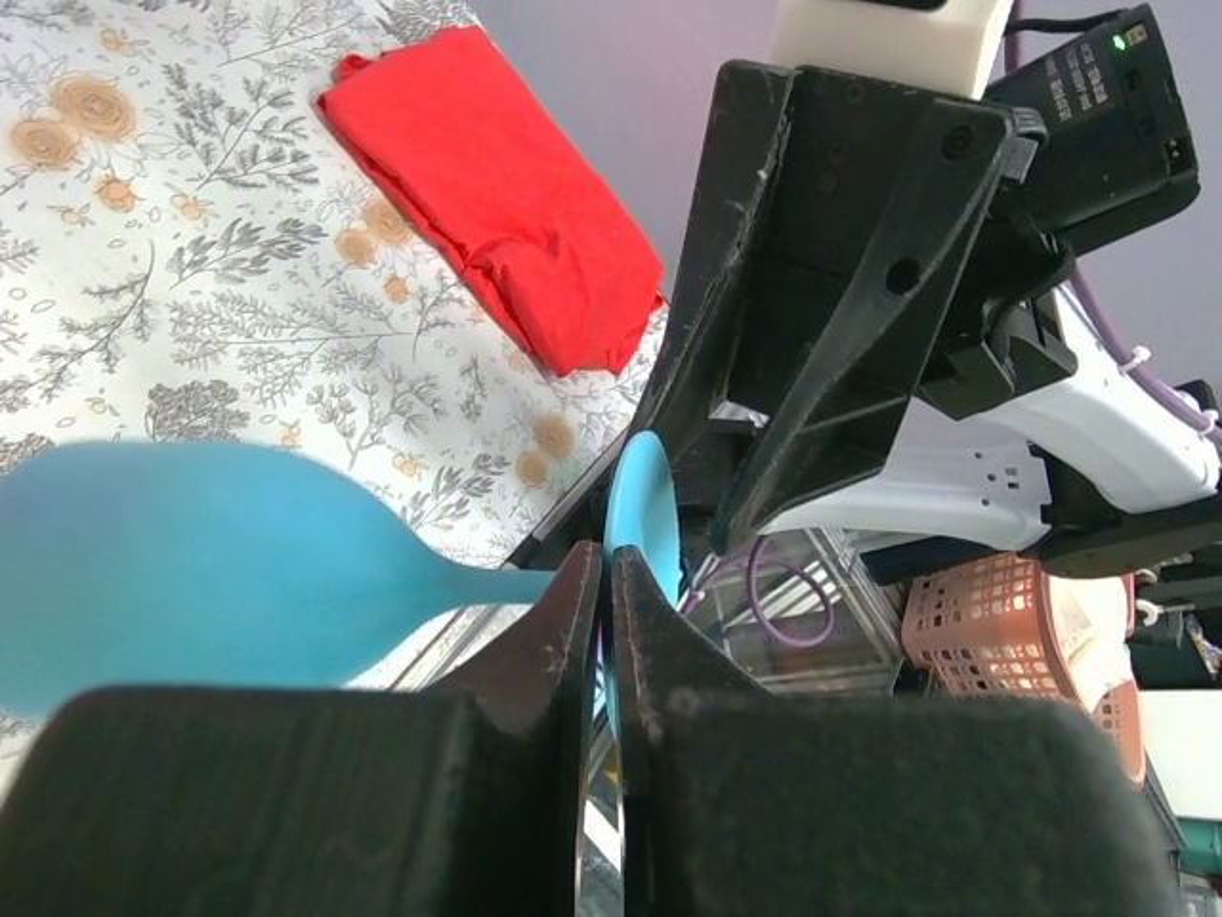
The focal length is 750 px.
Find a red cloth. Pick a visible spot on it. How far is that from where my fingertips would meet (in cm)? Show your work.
Where the fingertips would meet: pixel (596, 561), depth: about 14.9 cm
Red cloth: pixel (440, 119), depth: about 58.1 cm
Forward = object depth - fingertip depth = 58.1 - 14.9 = 43.2 cm
Right of the fingertips: about -13.4 cm
Down from the fingertips: about -29.4 cm
Straight-line distance = sqrt(forward^2 + right^2 + down^2) = sqrt(43.2^2 + (-13.4)^2 + (-29.4)^2) = 53.9 cm
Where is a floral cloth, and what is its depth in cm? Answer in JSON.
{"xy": [210, 277], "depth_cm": 44.1}
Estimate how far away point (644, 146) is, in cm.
74.2
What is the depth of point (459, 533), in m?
0.510
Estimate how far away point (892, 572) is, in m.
0.874
